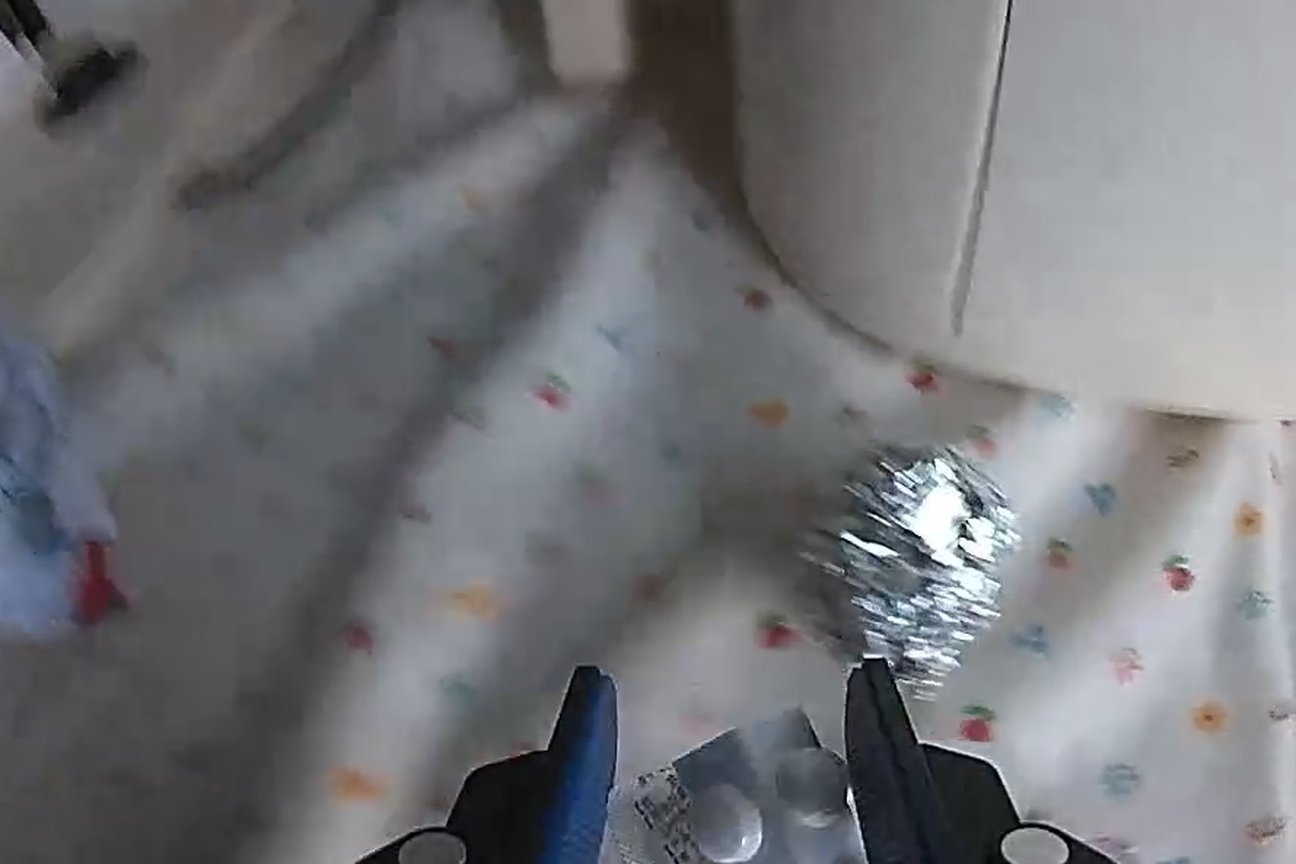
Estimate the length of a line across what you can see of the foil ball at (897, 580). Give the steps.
Actual size ≈ 3.9 cm
Endpoints: (847, 652), (977, 468)
Apparent size = √((977 - 847)² + (652 - 468)²) = 225 px
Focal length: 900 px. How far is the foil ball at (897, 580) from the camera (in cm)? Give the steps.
Distance from the camera = focal length · actual size / apparent size = 900 · 3.9 / 225 = 15.6 cm
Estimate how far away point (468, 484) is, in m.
0.200
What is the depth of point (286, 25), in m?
0.314
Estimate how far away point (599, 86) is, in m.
0.272
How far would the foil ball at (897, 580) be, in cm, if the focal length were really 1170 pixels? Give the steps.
Distance from the camera = focal length · actual size / apparent size = 1170 · 3.9 / 225 = 20.3 cm
